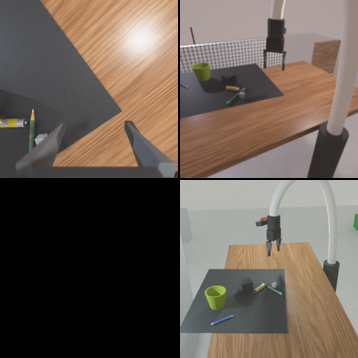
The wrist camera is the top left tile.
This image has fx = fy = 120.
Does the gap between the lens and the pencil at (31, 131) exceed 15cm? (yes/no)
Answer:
Yes
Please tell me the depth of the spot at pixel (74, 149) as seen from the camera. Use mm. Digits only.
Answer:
290
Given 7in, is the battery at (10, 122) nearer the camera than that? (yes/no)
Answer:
No
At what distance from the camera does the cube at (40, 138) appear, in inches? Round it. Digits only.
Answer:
10
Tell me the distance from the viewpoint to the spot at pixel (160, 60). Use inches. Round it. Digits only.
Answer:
9
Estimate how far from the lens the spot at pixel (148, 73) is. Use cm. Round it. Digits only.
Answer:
24
